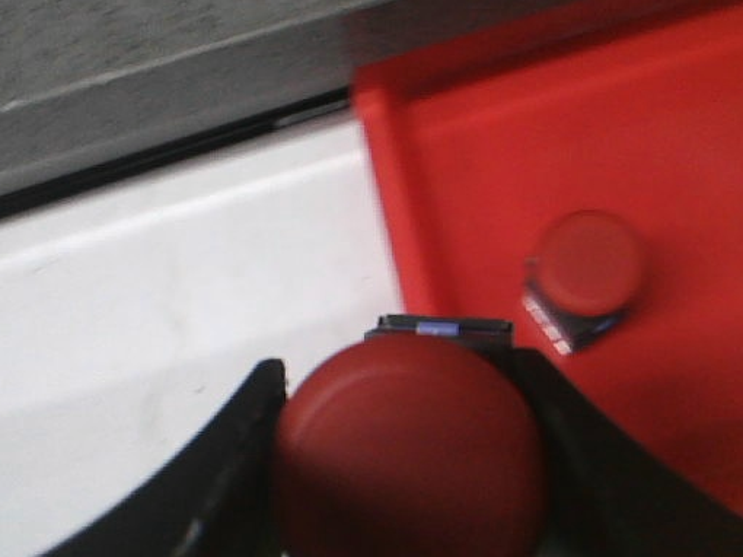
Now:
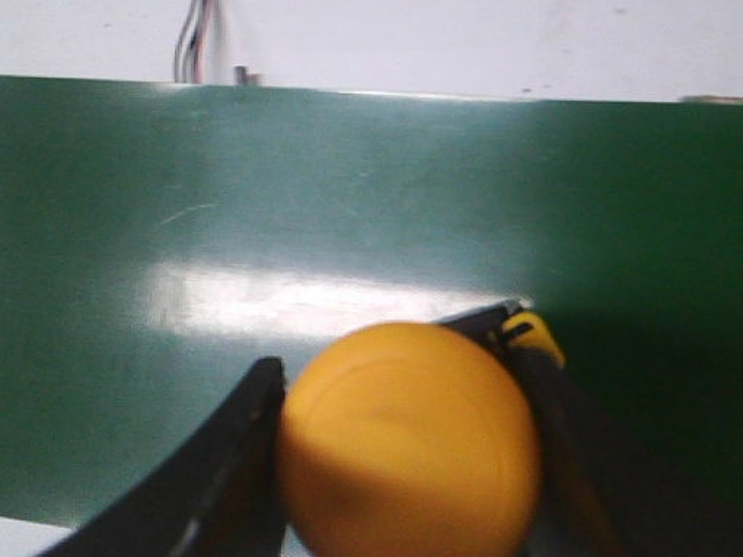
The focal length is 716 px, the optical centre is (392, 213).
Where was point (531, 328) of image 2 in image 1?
moved
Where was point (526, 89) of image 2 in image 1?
hidden
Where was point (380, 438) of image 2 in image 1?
moved
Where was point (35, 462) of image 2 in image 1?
out of view
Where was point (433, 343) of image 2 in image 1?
moved
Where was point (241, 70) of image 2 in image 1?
out of view
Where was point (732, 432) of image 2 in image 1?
out of view
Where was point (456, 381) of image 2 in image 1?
moved
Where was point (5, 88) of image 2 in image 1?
out of view
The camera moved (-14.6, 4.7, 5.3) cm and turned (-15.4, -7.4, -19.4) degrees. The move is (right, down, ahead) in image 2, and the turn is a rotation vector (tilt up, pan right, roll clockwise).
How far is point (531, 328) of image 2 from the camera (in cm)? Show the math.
Same point in image 1: it moved, so can't triangulate
Depth by eye ≈ 12.8 cm
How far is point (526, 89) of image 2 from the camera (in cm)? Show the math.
Same point in image 1: hidden, so can't triangulate
Depth by eye ≈ 29.7 cm
